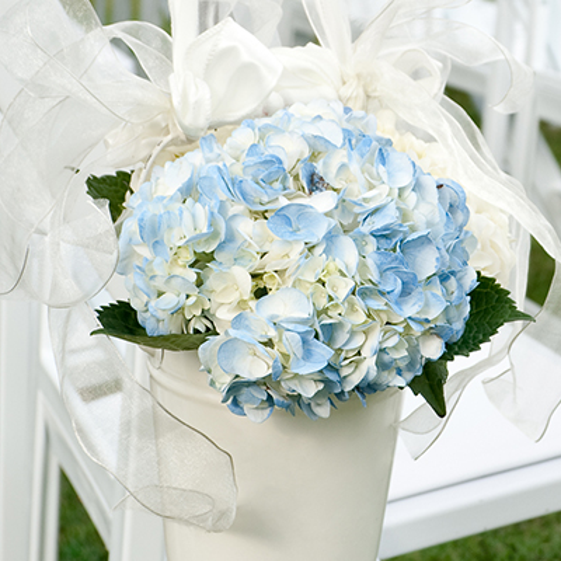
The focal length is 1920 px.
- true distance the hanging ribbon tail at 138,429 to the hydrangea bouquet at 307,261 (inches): 7.3
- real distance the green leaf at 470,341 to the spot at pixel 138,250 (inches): 8.1
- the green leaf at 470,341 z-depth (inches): 45.6
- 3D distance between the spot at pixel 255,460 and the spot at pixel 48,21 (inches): 11.8
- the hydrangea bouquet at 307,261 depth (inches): 42.4
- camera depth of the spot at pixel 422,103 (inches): 48.4
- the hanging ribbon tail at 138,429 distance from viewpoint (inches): 46.5
